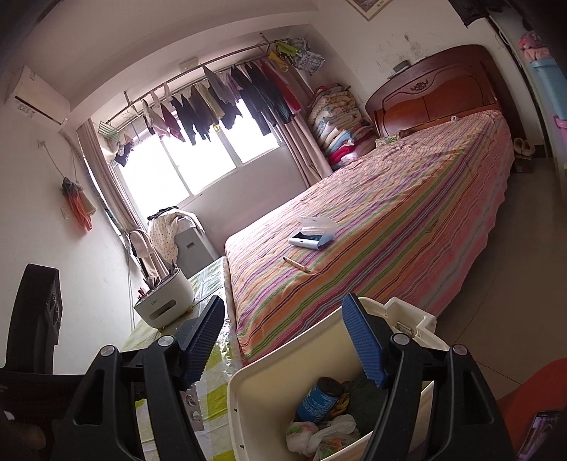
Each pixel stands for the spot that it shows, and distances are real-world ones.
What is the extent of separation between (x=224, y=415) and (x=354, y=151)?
2.607 meters

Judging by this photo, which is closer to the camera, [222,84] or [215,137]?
[222,84]

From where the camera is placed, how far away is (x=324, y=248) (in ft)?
1.567

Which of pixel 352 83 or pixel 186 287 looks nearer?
pixel 186 287

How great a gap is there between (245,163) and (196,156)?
684 mm

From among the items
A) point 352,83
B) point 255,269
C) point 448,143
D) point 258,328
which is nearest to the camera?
point 258,328

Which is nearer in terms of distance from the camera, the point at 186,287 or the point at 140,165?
the point at 186,287

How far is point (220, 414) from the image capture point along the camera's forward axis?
0.193m

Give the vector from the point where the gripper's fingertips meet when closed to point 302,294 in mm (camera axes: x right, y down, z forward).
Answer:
(33, 62, 267)

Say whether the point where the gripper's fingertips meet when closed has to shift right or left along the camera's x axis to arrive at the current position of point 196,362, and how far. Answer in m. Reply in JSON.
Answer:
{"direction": "left", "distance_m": 0.037}

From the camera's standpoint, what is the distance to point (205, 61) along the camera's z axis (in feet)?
5.971

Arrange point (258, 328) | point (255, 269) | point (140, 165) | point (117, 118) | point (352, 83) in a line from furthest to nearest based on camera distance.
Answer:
point (140, 165)
point (352, 83)
point (117, 118)
point (255, 269)
point (258, 328)

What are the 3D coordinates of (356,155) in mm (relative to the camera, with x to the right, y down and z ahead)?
(845, -999, 2290)

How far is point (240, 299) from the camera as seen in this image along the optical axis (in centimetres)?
53.0

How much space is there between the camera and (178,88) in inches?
76.67

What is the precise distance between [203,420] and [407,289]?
48.4 centimetres

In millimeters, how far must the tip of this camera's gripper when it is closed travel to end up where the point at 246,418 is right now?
184

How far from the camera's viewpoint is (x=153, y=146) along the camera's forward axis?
241.5cm

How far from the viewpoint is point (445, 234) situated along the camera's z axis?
19.08 inches

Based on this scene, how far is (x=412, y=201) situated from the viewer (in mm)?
474

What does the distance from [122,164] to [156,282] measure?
71.52 inches

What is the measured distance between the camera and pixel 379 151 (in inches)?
64.81

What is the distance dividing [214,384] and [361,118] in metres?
2.923

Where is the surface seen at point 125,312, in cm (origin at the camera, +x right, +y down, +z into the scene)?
(-100.4, 45.5, 106.7)

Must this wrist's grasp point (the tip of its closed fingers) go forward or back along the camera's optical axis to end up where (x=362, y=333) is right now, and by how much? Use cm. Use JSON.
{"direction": "back", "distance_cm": 4.2}

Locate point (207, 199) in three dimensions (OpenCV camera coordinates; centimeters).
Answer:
(-100.8, -55.2, 271.6)

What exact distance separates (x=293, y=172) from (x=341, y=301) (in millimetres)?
2820
